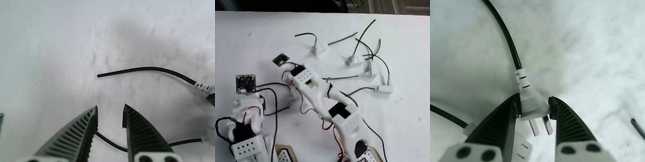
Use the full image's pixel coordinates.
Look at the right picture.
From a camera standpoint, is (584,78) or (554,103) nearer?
(554,103)

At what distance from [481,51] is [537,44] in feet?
0.165

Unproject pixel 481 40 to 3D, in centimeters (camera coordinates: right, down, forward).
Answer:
(-4.7, -3.3, 13.3)

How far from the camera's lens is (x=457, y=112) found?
15.8 centimetres

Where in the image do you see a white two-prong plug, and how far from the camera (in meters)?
[530,101], 0.126 meters

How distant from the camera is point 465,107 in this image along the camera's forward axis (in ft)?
0.512

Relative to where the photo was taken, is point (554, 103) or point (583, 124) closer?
point (583, 124)

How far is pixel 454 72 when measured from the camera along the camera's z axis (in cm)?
14.3

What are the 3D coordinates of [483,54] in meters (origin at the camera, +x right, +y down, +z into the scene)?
(-0.047, -0.022, 0.137)

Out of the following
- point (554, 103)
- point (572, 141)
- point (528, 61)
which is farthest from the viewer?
point (528, 61)

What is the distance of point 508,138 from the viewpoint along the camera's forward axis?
0.093 m

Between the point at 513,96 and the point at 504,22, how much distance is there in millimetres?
64

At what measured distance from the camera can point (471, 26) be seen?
0.129 m

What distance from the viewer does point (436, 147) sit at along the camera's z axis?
0.169 meters

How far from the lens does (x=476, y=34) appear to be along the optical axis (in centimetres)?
13.1

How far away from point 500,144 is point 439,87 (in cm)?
10.4

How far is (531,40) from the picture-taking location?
13.7 cm

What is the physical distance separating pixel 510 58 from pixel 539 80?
0.115 ft
